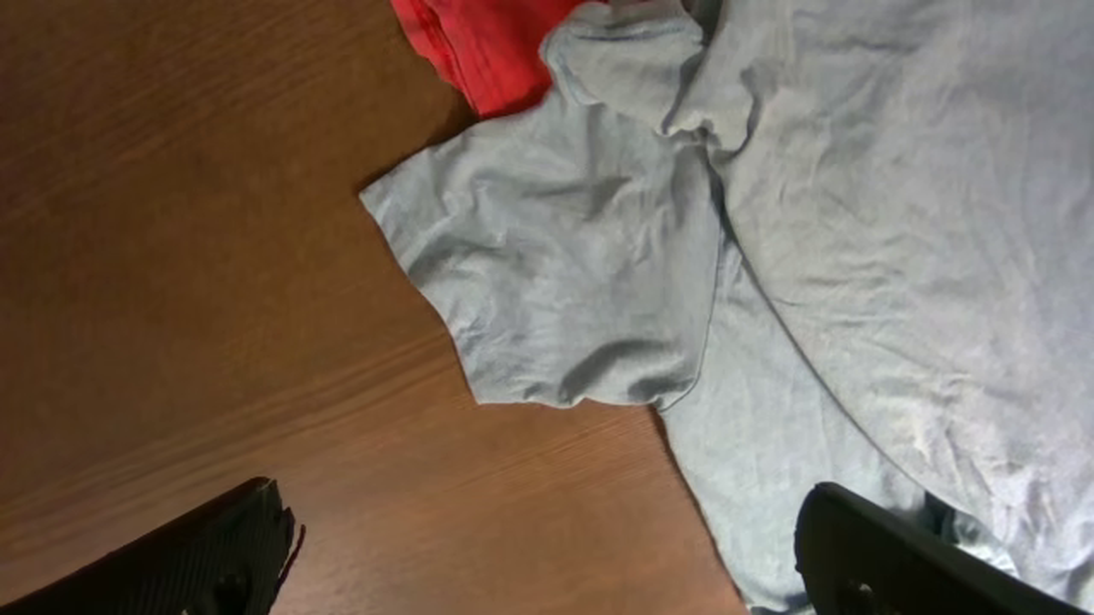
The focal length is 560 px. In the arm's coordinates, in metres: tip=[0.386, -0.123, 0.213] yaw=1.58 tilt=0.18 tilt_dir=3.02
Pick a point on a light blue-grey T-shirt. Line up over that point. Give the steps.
Light blue-grey T-shirt: at (821, 222)
Going straight down, the gripper lands at: (535, 270)
Offset right in the image ≈ 0.148 m
Offset up in the image ≈ 0.028 m
Image right, in the arm's axes = (cos(yaw), sin(yaw)) = (cos(1.58), sin(1.58)) = (-0.009, 1.000)
Image up, in the arm's axes = (-sin(yaw), cos(yaw)) = (-1.000, -0.009)
Move = offset right · image right + offset up · image up = 0.148 · (-0.009, 1.000) + 0.028 · (-1.000, -0.009) = (-0.029, 0.148) m
Target = tip + move = (0.386, -0.123) + (-0.029, 0.148) = (0.357, 0.025) m
Distance to move = √((-0.029)² + 0.148²) = 0.151 m
Lined up to begin with (within 0.02 m)? 0.151 ≥ 0.02, so no
